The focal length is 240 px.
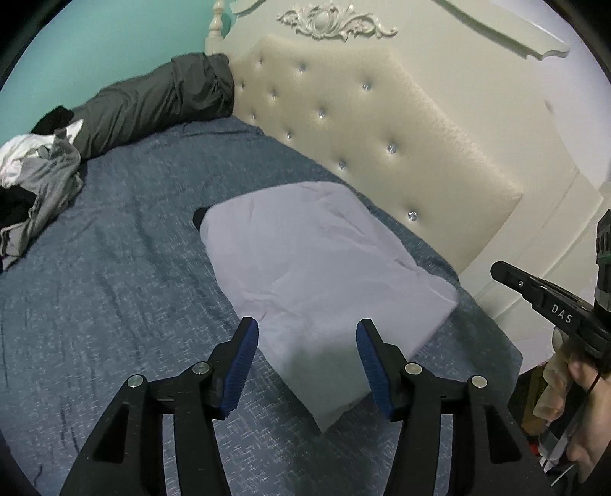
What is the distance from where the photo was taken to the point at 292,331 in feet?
0.776

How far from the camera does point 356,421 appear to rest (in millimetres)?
218

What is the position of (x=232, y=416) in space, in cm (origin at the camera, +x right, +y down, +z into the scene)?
(-8.2, 17.1, 20.8)

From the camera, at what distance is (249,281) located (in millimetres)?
266

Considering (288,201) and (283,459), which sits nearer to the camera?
(283,459)

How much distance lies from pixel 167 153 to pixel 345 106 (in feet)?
1.595

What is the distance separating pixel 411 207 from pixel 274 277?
0.914 ft

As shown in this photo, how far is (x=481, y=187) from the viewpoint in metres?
0.275

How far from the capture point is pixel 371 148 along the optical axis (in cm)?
39.6

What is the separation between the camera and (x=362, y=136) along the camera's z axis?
400mm

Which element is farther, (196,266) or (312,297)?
(196,266)

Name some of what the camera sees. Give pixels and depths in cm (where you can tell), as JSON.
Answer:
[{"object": "dark bolster", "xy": [152, 102], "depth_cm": 51.3}, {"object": "tufted headboard", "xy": [362, 126], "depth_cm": 38.8}, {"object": "bed", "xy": [96, 305]}, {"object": "lavender garment", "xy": [305, 260], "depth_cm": 28.2}]

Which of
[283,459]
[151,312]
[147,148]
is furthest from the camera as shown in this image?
[147,148]

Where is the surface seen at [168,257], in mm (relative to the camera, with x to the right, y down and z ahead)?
(-220, -4, 331)

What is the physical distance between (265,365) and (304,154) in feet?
1.584

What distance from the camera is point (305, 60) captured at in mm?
398

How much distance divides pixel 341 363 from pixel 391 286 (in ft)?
0.378

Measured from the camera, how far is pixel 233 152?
0.545 m
